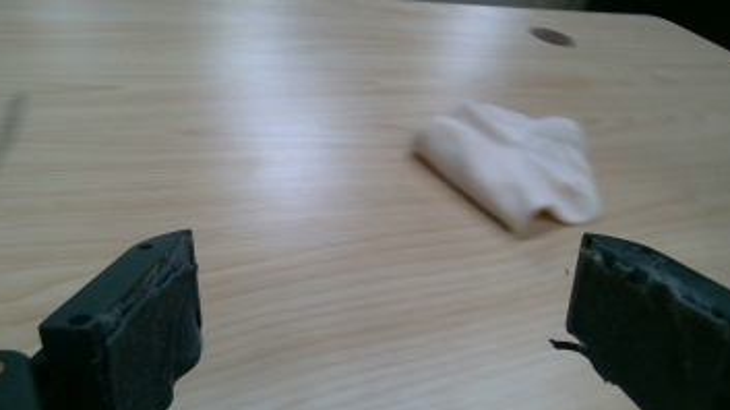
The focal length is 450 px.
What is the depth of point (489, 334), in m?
0.19
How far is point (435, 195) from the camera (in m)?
0.25
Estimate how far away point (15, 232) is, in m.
0.18
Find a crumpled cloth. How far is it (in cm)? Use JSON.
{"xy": [509, 170], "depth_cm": 24.2}
